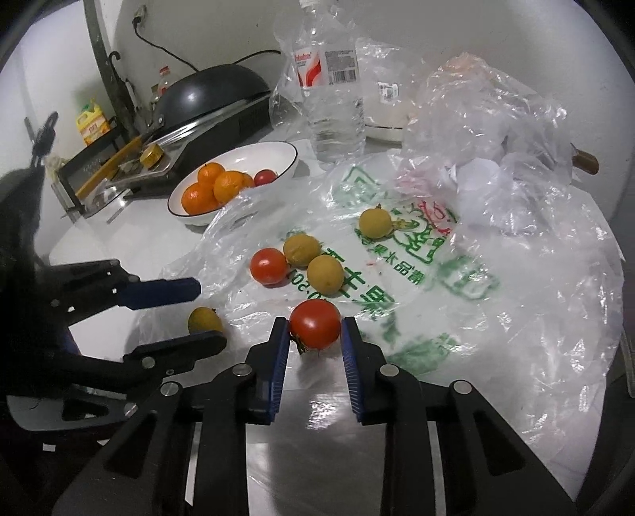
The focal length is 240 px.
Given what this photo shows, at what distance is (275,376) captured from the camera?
7.9cm

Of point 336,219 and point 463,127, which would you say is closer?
point 463,127

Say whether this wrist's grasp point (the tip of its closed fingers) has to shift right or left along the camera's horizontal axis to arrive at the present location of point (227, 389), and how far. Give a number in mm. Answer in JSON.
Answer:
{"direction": "left", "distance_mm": 29}

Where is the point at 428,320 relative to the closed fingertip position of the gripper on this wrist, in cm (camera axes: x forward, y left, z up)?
(1.0, -7.1, -0.2)

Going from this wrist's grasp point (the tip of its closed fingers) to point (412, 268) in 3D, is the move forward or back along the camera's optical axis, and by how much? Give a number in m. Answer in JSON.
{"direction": "forward", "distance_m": 0.040}

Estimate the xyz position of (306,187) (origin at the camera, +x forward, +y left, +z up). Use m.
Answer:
(0.224, 0.008, 0.068)

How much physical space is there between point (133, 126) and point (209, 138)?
871 mm

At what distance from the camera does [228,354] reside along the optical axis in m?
0.146

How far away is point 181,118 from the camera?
37.3 cm

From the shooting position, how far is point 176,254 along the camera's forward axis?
240 mm

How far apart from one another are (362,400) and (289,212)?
7.34 inches

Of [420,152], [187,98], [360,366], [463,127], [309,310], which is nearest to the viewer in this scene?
[360,366]

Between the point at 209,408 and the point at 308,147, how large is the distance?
0.378 m

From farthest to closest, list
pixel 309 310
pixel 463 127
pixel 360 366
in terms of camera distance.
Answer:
pixel 463 127 → pixel 309 310 → pixel 360 366

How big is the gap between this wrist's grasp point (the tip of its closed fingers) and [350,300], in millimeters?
42

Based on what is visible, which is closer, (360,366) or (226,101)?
(360,366)

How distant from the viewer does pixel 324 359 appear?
0.137 metres

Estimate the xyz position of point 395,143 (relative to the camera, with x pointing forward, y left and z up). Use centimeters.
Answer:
(31.9, -12.1, 17.2)

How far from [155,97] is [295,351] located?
3.106ft

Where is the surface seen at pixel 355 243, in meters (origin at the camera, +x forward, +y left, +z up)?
(0.197, -0.034, 0.013)

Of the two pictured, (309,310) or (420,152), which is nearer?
(309,310)

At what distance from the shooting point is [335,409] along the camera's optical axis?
11.5cm

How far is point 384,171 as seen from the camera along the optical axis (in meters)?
0.208

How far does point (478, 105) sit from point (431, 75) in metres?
0.056

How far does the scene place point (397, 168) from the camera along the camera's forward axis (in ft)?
0.638

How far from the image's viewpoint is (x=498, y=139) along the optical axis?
135 millimetres

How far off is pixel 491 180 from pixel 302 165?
0.789 feet
